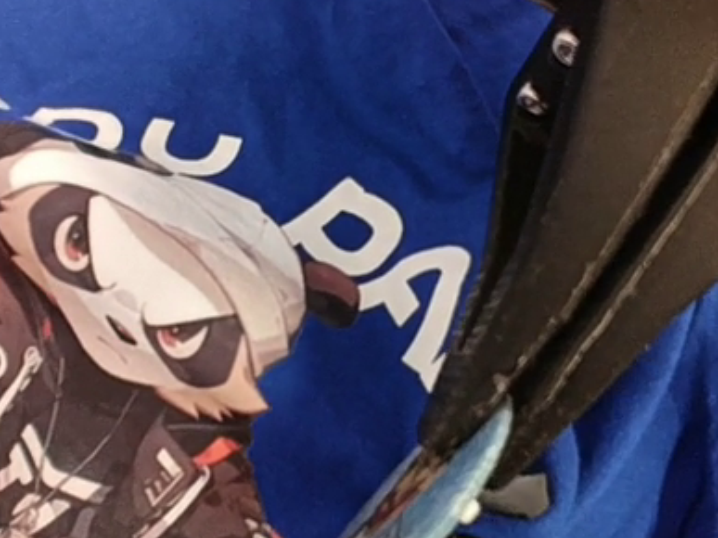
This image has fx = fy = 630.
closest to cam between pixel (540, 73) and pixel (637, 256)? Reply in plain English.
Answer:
Pixel (637, 256) is closest.
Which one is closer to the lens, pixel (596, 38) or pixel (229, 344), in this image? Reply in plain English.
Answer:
That's pixel (596, 38).
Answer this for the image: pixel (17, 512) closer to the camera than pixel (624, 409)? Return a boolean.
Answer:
True
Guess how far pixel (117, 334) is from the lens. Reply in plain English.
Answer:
Pixel (117, 334) sits about 132mm away.
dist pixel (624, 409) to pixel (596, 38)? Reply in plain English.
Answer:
Close to 103mm.
